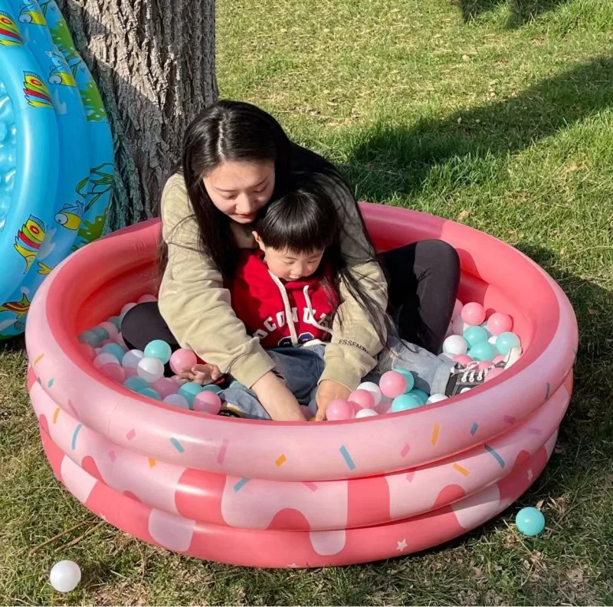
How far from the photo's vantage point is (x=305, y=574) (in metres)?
2.20

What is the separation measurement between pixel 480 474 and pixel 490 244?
44.9 inches

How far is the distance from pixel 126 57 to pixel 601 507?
2.48 m

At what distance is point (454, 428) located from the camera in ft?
6.56

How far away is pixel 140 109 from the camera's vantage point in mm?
3330

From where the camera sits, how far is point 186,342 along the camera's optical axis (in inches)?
102

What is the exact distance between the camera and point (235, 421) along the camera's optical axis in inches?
78.7

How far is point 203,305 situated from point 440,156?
241 cm

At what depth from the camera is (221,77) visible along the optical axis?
6391mm

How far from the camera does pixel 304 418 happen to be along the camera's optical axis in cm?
246

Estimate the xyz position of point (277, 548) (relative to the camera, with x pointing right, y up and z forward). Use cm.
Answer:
(-8, -65, 209)

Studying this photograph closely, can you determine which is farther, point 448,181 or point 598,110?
point 598,110

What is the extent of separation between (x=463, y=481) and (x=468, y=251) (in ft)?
3.89

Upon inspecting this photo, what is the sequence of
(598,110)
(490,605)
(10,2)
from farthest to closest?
(598,110) > (10,2) > (490,605)

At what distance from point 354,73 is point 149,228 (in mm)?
3666

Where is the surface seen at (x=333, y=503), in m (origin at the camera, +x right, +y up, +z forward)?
(0.07, -0.51, 2.00)

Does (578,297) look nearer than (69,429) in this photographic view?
No

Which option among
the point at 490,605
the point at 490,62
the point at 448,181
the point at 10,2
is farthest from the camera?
the point at 490,62

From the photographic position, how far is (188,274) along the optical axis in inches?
101

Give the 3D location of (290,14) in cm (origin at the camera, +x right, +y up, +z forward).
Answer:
(-16, 286, 779)

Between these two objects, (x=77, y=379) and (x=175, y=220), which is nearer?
(x=77, y=379)

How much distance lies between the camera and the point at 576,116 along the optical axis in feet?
16.1

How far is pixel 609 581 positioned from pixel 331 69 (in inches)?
198
